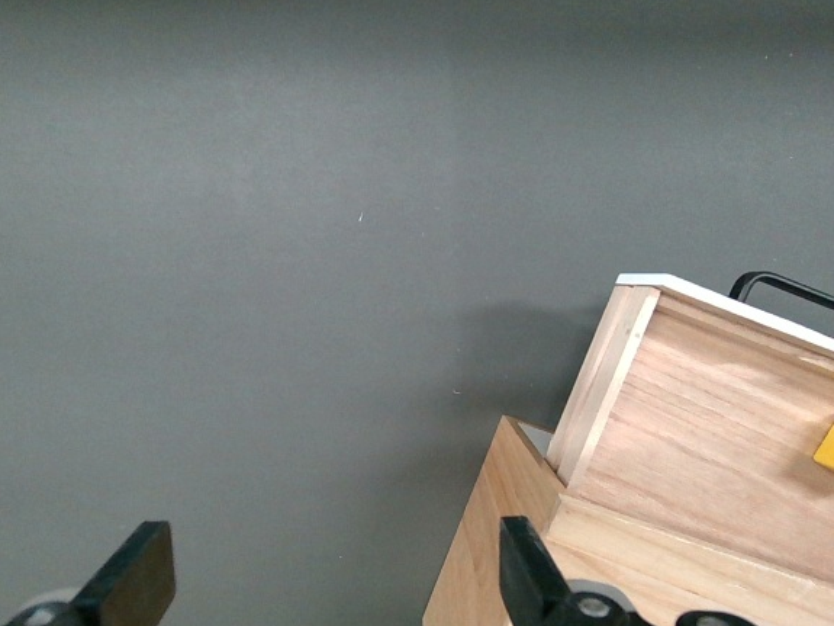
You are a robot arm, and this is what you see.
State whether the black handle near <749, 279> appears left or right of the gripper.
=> Easy: right.
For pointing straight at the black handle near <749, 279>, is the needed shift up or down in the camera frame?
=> I'd say up.
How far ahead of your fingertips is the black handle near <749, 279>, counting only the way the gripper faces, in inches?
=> About 10.4 in.
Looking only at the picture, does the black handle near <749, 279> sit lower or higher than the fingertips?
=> The black handle near <749, 279> is higher in the picture.
